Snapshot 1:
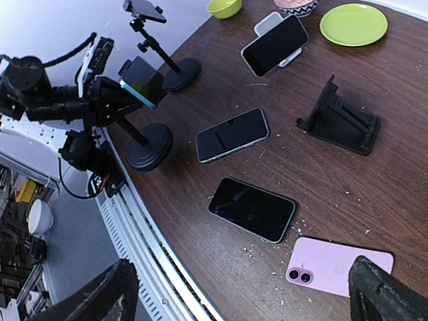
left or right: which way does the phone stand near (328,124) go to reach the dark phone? Left
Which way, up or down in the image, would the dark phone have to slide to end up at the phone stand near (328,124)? Up
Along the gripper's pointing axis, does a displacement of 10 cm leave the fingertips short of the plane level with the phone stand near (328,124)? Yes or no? Yes
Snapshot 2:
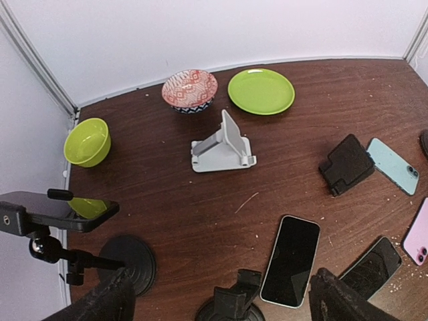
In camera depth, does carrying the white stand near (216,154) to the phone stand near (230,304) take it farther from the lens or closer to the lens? Closer
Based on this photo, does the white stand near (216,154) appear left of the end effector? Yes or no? Yes
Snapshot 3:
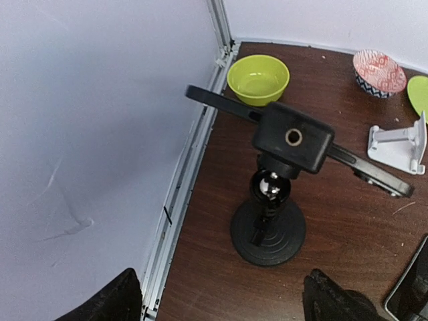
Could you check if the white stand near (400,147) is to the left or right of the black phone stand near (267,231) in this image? Right
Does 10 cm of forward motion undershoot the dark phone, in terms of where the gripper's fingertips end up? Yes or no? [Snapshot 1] Yes
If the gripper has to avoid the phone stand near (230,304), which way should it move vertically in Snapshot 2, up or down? Up
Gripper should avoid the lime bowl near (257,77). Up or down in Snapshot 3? Down
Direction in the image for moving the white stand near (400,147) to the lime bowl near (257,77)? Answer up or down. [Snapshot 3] Up
